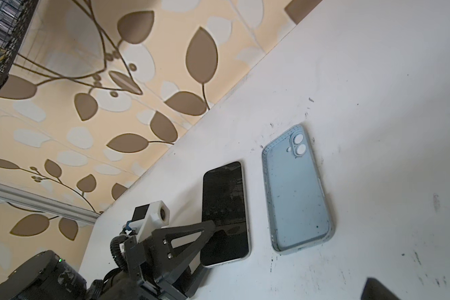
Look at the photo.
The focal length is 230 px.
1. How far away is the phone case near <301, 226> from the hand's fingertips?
6.7 inches
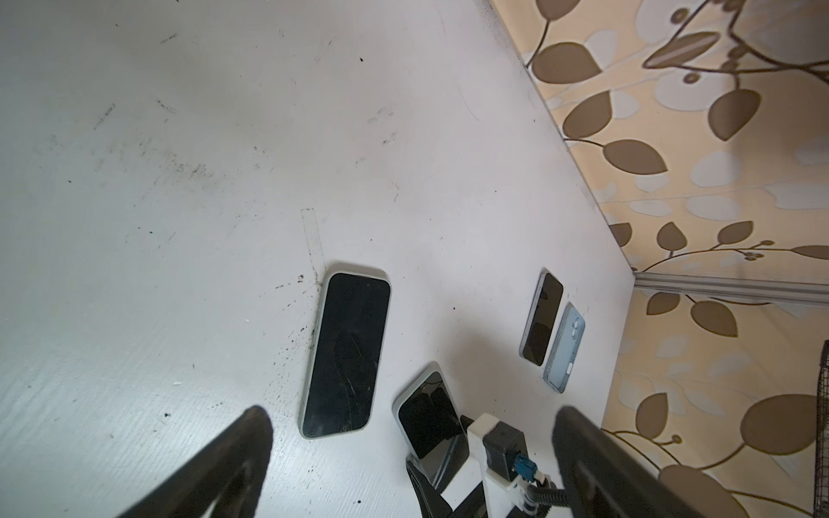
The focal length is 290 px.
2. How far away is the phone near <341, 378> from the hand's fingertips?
8.3 inches
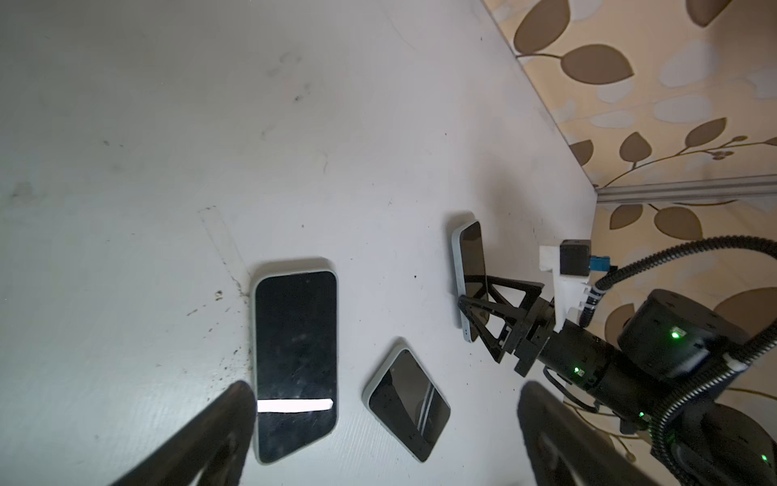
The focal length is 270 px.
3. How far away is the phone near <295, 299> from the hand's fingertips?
6.1 inches
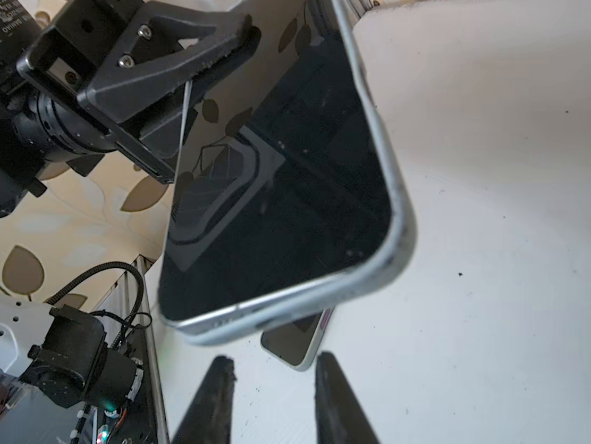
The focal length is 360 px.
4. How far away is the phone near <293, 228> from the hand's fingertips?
1.5 inches
